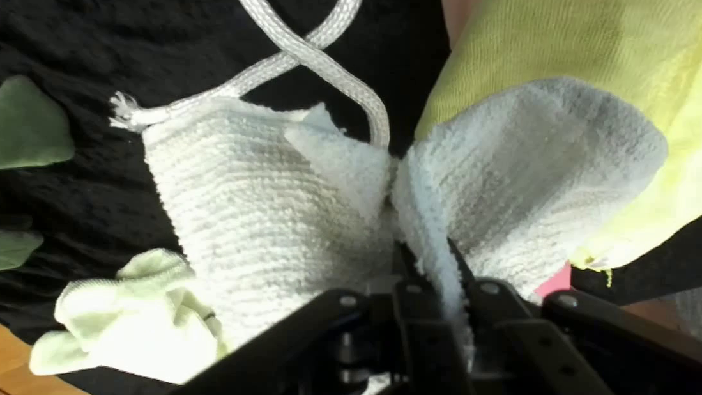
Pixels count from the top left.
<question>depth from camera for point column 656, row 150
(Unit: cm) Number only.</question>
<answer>16.2</answer>
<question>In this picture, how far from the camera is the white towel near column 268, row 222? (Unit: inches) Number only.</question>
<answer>6.8</answer>
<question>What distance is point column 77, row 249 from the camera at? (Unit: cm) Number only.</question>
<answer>42.3</answer>
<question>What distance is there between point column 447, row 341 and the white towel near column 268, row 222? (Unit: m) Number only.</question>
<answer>0.093</answer>
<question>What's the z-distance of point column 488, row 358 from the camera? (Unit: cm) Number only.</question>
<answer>11.3</answer>
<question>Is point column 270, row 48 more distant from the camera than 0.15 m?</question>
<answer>yes</answer>
